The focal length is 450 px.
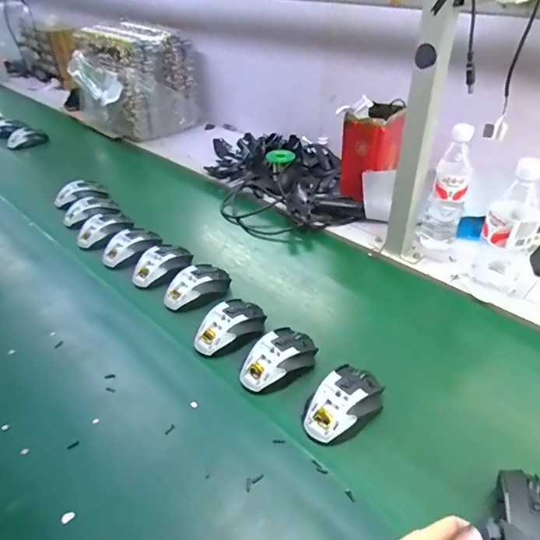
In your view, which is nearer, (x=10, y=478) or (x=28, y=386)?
(x=10, y=478)

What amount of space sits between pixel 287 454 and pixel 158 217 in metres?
0.96

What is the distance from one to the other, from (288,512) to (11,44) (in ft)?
6.74

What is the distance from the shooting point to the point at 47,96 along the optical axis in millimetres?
1906

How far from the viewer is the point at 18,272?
2.736 feet

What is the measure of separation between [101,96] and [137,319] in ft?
2.62

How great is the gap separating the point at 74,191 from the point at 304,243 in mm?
545

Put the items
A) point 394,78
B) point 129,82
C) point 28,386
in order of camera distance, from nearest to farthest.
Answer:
point 28,386
point 394,78
point 129,82

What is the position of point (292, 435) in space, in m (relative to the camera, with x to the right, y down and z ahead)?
(0.027, 0.197, 0.529)

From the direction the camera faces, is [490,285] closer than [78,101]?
Yes

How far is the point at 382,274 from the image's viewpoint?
0.91m

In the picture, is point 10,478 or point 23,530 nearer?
point 23,530

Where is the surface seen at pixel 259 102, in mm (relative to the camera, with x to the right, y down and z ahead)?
(-33, -530, 1407)

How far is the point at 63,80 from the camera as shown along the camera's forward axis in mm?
1729

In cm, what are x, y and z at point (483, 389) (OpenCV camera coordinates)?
(41.1, 23.0, 85.7)

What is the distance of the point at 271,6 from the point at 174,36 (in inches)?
10.82

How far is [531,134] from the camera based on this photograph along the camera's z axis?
819mm

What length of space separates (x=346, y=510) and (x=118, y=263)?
0.57m

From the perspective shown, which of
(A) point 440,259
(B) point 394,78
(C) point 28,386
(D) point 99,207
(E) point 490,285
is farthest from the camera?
(B) point 394,78

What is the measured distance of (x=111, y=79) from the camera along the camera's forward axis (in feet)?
3.97

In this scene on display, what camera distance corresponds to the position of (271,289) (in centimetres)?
76.3

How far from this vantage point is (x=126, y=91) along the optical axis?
1.20 m

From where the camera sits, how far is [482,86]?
0.72 meters
